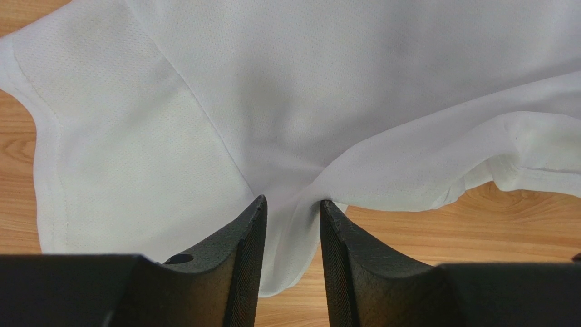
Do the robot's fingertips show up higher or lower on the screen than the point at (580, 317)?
higher
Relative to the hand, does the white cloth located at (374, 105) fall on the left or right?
right
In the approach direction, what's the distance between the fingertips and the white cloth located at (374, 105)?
5.0 cm
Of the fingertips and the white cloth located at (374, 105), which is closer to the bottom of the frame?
the fingertips
